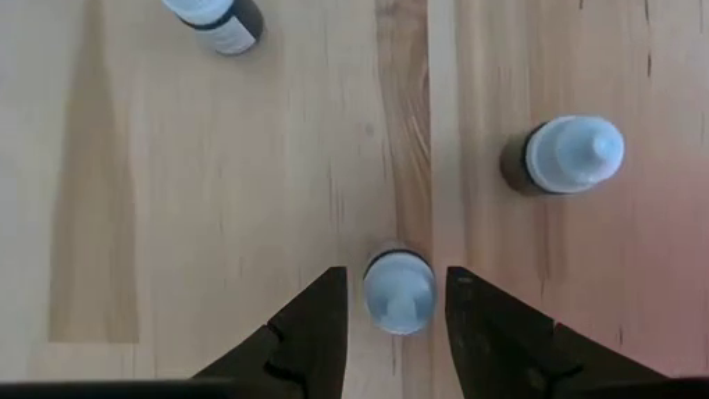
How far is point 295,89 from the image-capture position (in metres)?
0.140

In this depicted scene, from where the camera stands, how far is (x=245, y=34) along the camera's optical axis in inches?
5.16

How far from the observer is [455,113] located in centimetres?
13.6

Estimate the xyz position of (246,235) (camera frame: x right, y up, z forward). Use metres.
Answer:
(-0.034, -0.011, 0.143)

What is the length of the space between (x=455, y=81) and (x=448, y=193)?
0.034 m

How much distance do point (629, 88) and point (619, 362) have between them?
100mm

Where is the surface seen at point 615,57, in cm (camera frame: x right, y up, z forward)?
(7.7, 4.2, 13.2)

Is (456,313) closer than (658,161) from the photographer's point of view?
Yes

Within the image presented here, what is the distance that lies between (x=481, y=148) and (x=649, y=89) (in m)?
0.052

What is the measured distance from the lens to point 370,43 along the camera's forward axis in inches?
5.44

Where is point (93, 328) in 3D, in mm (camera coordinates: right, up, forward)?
(-87, -43, 150)

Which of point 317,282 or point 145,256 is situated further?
point 145,256

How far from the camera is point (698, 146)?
0.427 feet

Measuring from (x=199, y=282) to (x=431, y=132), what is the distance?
8.8cm

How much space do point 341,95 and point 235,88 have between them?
0.033m

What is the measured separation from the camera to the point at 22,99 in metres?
0.148

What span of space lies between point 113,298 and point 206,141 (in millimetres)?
62

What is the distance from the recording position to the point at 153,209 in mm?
145

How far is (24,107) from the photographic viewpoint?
0.148 metres

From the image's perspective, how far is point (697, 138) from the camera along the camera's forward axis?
130 mm

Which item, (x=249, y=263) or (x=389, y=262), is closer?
(x=389, y=262)
